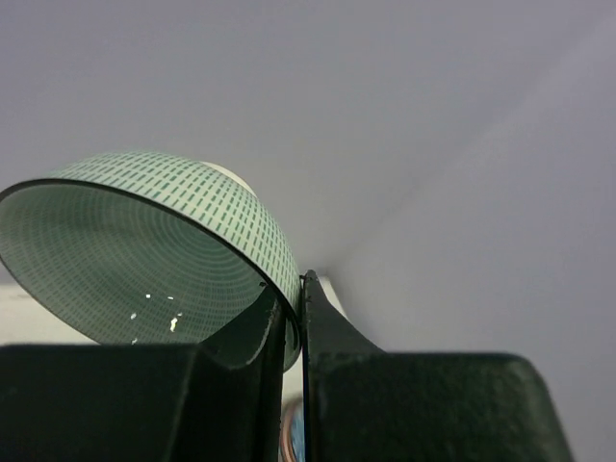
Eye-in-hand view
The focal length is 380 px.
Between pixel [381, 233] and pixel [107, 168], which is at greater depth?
pixel [381, 233]

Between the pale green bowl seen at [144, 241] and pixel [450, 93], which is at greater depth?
pixel [450, 93]

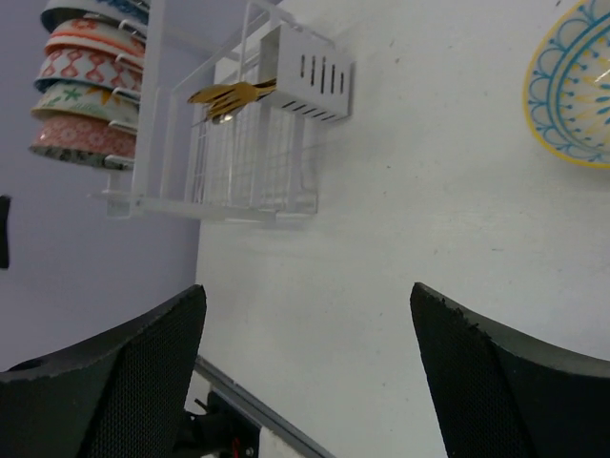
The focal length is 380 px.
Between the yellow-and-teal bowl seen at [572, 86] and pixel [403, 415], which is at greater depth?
pixel [403, 415]

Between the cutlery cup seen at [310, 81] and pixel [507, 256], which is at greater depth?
cutlery cup seen at [310, 81]

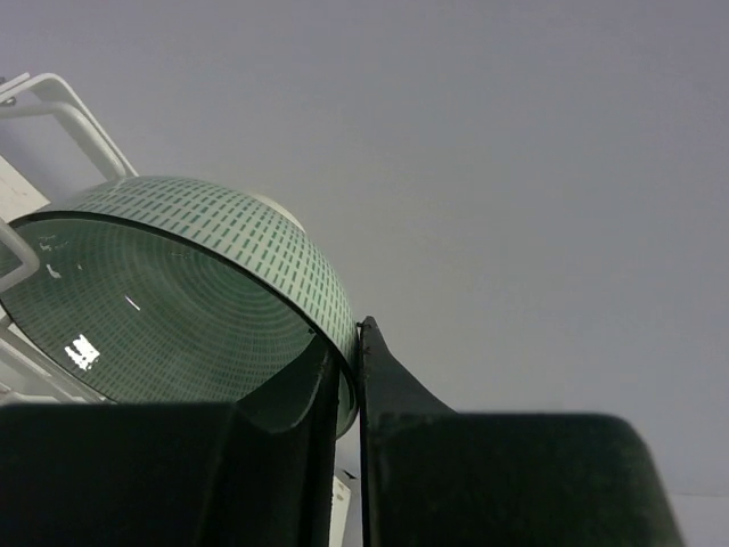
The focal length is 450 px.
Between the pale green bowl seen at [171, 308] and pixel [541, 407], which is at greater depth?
pixel [541, 407]

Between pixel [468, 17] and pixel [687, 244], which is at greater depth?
pixel [687, 244]

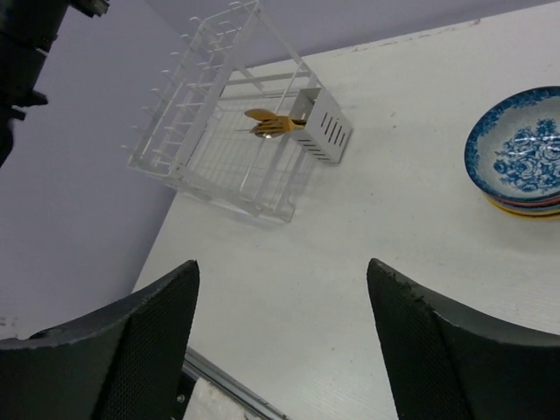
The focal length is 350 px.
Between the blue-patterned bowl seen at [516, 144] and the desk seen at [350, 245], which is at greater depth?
desk

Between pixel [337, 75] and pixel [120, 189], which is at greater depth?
pixel [120, 189]

